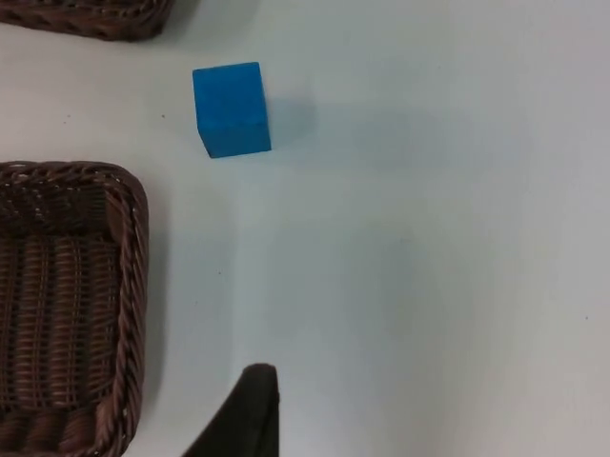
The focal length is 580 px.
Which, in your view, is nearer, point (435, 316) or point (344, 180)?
point (435, 316)

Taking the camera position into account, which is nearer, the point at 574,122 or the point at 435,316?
the point at 435,316

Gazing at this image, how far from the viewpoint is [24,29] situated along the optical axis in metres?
0.496

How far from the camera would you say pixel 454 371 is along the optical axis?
404mm

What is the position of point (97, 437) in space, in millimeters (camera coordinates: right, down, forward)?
(-120, 113, 343)

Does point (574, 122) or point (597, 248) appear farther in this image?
point (574, 122)

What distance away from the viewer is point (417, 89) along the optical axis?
0.469 meters

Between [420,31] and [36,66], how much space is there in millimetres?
319

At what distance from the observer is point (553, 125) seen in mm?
455

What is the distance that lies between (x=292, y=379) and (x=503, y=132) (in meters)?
0.249

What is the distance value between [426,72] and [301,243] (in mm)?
175

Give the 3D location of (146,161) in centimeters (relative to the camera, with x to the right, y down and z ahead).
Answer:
(-12.3, -6.6, 45.7)

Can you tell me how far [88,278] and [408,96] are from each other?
0.925 ft

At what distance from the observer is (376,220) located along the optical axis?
437mm

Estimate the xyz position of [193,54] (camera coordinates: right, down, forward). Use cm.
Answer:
(-9.2, -15.8, 48.4)

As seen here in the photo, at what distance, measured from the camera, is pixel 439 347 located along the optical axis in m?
0.408

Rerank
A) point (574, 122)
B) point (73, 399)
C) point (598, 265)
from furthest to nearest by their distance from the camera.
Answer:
1. point (574, 122)
2. point (598, 265)
3. point (73, 399)

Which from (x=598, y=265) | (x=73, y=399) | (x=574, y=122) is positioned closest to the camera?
(x=73, y=399)

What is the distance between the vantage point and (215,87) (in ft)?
1.374

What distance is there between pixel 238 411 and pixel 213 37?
17.70 inches

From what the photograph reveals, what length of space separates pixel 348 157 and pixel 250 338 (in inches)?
6.24

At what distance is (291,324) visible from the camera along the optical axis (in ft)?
1.367

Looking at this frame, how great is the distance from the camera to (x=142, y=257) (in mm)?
371
